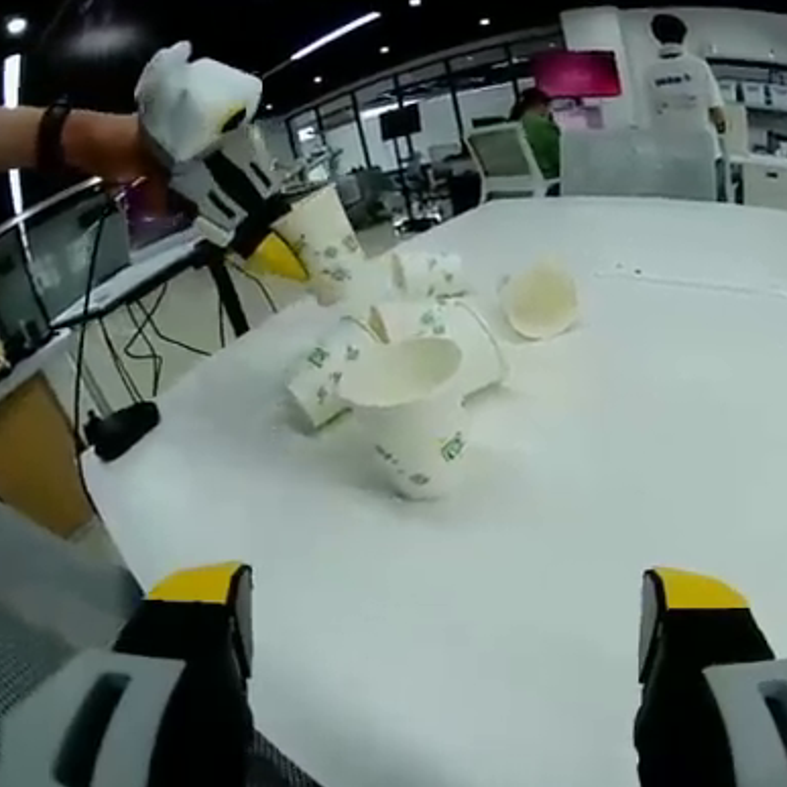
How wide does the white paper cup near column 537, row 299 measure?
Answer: Around 73 mm
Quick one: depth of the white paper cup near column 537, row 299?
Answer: Around 408 mm
